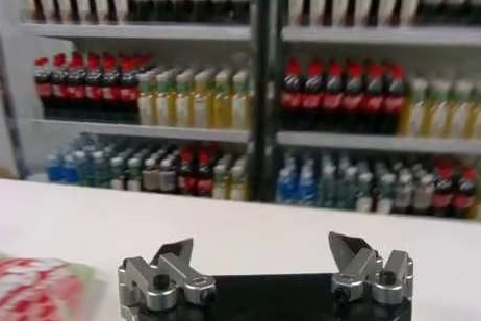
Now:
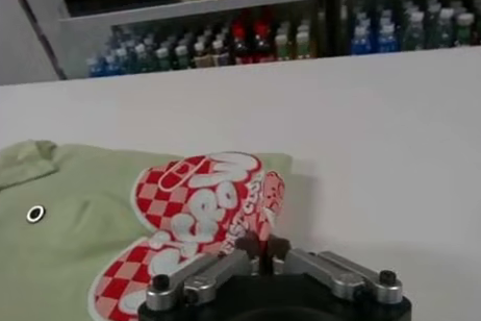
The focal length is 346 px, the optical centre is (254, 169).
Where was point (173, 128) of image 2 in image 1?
[70, 234]
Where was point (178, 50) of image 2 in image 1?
[131, 162]
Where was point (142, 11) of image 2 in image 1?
[106, 127]
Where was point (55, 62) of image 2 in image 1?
[17, 151]
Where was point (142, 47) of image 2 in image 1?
[100, 153]
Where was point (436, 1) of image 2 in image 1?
[347, 159]
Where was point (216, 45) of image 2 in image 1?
[164, 163]
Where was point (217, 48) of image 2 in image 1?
[164, 166]
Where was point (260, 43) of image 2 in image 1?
[201, 168]
